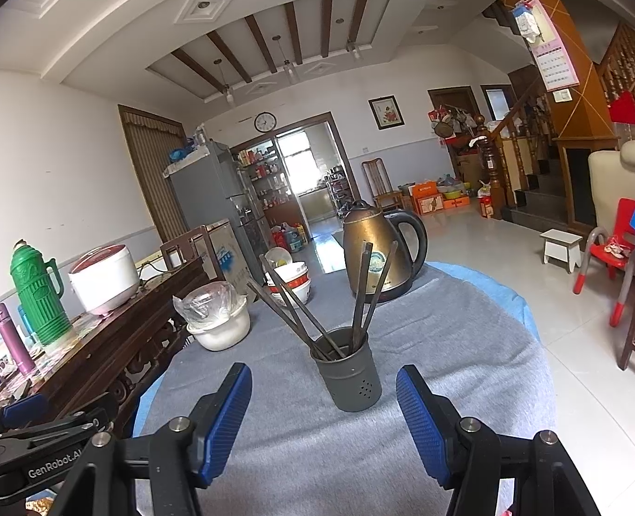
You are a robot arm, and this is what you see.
(1) Is the dark holder further away from the camera than the spot at pixel 329,186? Format: JSON
Solution: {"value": false}
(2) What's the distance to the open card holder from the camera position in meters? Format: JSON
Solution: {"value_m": null}
